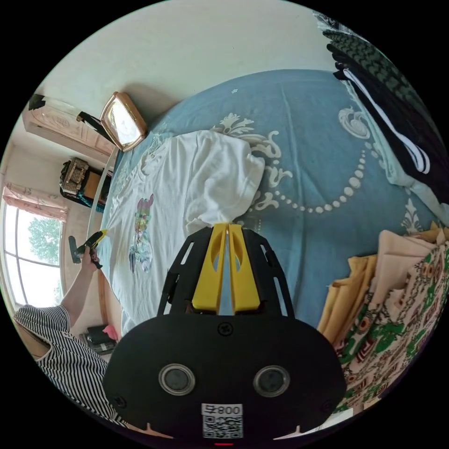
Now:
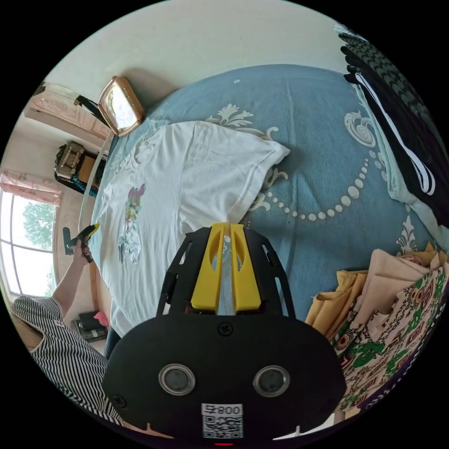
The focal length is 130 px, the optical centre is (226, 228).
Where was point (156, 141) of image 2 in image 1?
[162, 153]
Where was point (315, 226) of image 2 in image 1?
[323, 217]
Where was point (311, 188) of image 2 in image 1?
[315, 183]
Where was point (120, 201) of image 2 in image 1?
[129, 213]
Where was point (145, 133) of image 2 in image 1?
[150, 147]
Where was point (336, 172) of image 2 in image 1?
[336, 166]
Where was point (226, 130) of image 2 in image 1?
[227, 138]
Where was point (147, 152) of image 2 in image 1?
[154, 164]
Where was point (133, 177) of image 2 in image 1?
[141, 189]
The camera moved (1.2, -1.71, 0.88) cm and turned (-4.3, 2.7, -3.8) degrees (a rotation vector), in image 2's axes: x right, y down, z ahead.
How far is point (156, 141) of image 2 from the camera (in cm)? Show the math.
Same point in image 1: (162, 153)
Lens distortion: too large to triangulate
Depth ≈ 39.6 cm
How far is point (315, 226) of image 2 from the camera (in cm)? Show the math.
Same point in image 1: (323, 217)
Lens distortion: too large to triangulate
Depth ≈ 17.6 cm
